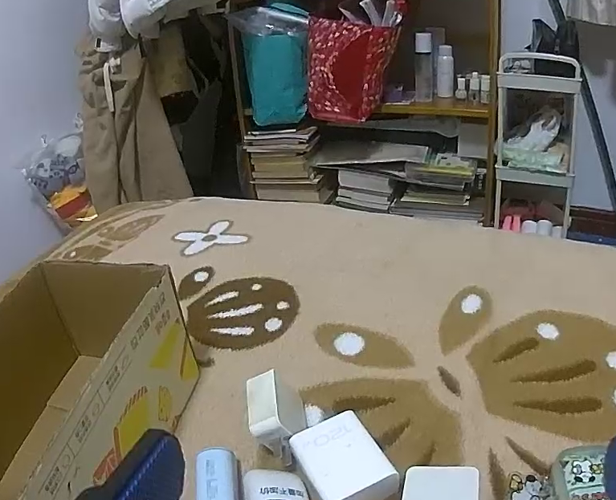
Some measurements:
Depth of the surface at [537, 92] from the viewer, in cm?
117.1 centimetres
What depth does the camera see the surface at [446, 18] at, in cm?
121.2 centimetres
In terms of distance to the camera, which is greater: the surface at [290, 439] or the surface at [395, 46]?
The surface at [395, 46]
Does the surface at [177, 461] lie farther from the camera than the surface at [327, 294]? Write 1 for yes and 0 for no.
0
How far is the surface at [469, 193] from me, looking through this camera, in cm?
125.9 centimetres
